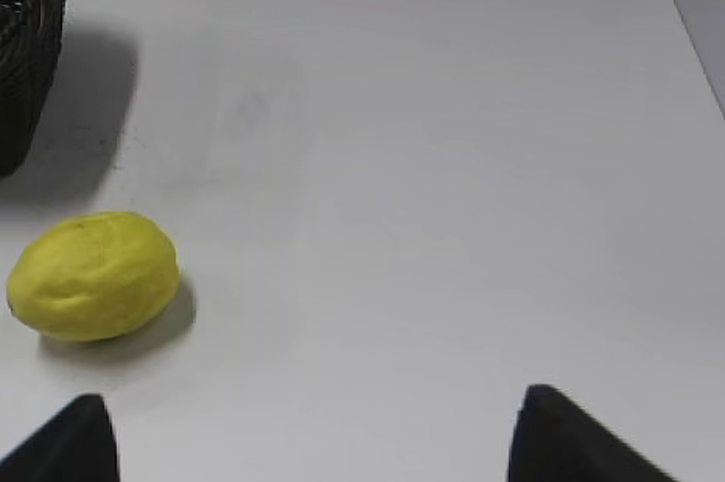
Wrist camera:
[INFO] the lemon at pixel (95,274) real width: 8.1 centimetres
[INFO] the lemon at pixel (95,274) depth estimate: 35.9 centimetres
